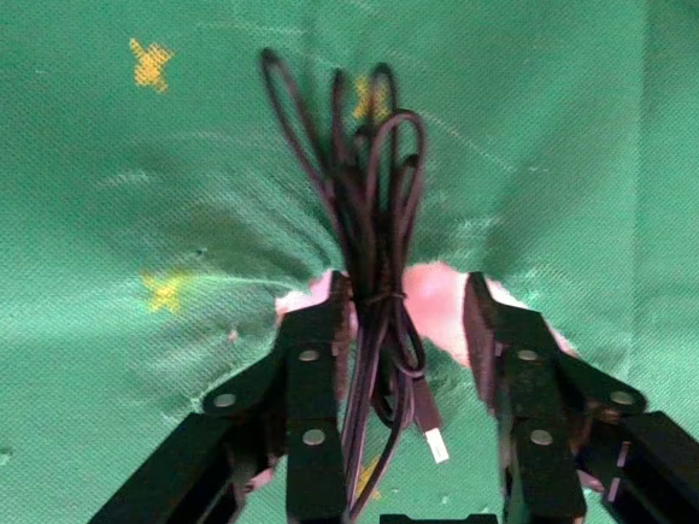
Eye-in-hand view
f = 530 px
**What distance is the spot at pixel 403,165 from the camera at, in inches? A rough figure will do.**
Roughly 6 inches.

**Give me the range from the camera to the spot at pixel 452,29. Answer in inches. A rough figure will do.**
Roughly 7 inches from the viewpoint.

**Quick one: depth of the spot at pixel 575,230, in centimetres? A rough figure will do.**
About 17 centimetres from the camera.

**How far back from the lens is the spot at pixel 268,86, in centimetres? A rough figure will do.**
It's roughly 16 centimetres from the lens.

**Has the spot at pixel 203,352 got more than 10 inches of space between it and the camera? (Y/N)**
N

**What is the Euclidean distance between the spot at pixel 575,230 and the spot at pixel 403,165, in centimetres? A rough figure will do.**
I'd say 6 centimetres.

